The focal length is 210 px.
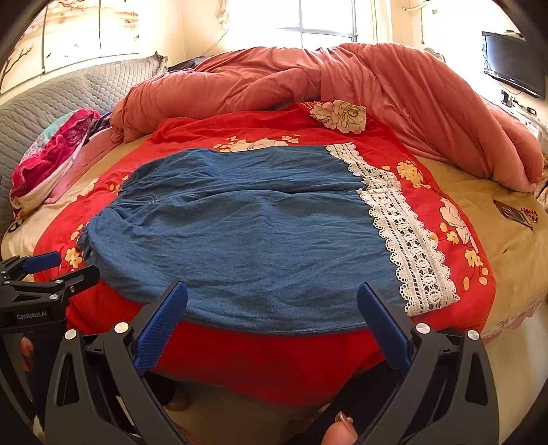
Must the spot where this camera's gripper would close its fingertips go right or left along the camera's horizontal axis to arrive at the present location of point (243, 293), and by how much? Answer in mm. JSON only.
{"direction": "left", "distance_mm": 26}

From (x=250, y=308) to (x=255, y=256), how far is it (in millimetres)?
54

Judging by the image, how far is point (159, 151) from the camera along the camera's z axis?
1.745 feet

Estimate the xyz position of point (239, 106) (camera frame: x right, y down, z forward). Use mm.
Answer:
(-106, -384, 600)

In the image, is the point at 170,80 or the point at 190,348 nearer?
the point at 190,348

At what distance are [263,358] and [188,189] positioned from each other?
0.265 m

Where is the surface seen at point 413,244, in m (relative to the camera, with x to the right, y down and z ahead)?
(0.157, 0.021, 0.196)

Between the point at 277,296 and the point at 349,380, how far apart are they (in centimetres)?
11.5

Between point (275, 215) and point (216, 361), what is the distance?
0.173m

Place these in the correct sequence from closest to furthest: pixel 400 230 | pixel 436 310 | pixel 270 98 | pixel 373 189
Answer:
pixel 436 310
pixel 400 230
pixel 373 189
pixel 270 98

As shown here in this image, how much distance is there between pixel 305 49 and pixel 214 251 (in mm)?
780

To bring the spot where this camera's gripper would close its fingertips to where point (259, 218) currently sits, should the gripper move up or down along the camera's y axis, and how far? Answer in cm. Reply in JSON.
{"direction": "up", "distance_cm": 4.4}

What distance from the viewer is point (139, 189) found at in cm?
32.2

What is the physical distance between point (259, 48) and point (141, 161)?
64.5 centimetres

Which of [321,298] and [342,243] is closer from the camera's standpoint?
[321,298]

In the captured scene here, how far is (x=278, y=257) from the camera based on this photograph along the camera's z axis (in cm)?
20.2

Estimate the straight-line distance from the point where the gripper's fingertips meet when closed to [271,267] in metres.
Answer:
0.063

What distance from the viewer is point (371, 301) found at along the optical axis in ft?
0.293

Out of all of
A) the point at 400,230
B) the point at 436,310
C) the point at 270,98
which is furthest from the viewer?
the point at 270,98

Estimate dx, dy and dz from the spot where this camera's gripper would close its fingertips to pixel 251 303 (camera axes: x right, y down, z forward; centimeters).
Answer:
(-1.8, 2.9, 3.8)

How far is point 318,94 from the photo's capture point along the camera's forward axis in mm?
553

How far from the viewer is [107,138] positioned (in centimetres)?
74.2

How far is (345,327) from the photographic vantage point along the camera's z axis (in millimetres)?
151

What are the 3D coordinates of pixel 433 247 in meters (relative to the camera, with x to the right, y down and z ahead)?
(0.181, 0.025, 0.185)

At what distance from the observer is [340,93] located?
516 mm

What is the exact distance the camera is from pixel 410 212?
0.236m

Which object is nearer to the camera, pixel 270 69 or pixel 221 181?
pixel 221 181
